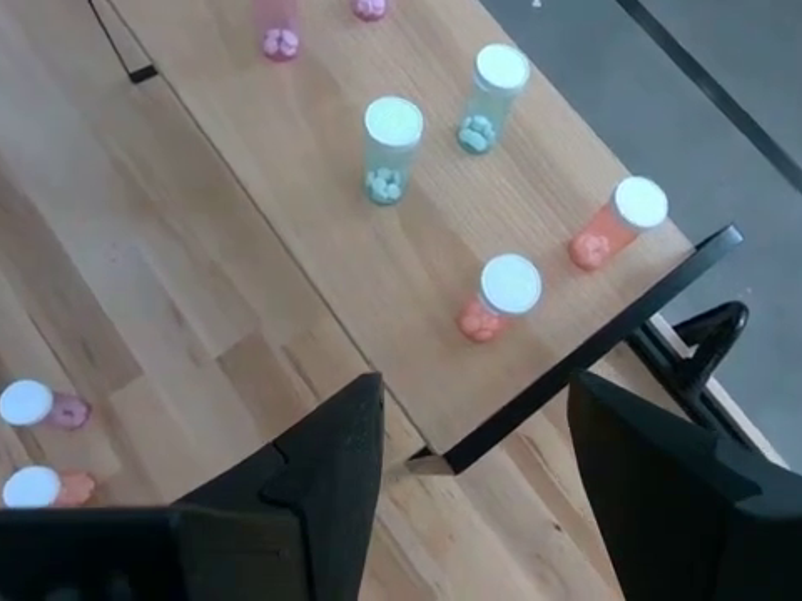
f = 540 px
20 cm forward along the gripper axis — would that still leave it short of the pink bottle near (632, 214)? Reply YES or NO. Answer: NO.
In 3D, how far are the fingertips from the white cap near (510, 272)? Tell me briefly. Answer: Around 12.8 cm to the white cap near (510, 272).
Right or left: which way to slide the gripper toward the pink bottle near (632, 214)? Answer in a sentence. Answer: For the pink bottle near (632, 214), it's right.
